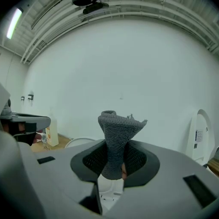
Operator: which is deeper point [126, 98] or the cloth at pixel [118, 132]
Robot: point [126, 98]
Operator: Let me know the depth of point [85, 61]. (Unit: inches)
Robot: 22.4 in
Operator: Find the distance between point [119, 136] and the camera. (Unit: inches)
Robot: 3.3 in
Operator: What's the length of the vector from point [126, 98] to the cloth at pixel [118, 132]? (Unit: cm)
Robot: 40.6 cm
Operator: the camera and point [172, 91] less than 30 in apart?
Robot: yes
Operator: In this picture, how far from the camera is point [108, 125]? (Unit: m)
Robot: 0.084 m
